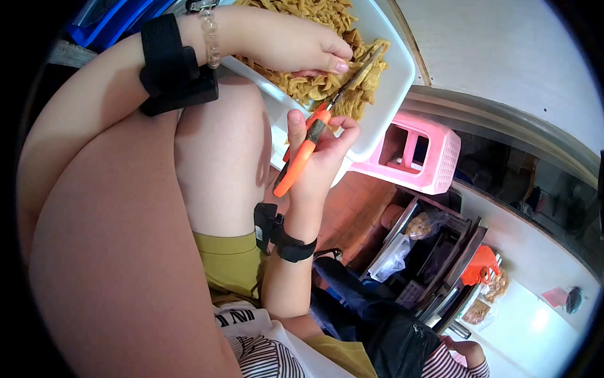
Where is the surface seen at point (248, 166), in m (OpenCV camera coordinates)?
(-0.064, -0.027, 0.228)

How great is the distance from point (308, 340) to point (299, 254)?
0.135 m

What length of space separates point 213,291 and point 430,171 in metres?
0.745

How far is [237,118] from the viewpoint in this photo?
199 mm

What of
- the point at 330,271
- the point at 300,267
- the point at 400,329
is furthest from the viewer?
the point at 330,271

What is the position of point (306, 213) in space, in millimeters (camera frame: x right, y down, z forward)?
(5, 29, 232)

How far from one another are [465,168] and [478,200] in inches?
58.15

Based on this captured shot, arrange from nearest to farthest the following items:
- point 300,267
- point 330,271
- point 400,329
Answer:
1. point 300,267
2. point 400,329
3. point 330,271

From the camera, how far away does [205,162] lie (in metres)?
0.201

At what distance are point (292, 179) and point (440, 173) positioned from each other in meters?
0.695

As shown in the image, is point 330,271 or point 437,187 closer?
point 437,187

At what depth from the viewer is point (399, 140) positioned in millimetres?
1064

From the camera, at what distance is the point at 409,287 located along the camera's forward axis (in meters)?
1.291

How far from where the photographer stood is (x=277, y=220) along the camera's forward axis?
0.874 feet

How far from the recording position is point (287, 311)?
26.1 centimetres

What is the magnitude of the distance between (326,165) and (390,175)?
0.623 m

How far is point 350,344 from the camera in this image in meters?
0.254

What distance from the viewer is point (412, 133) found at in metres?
0.977

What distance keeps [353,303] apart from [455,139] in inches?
34.98

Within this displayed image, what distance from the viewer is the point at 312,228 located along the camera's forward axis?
24.3cm

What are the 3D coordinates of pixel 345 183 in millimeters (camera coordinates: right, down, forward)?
(226, -27, 1007)
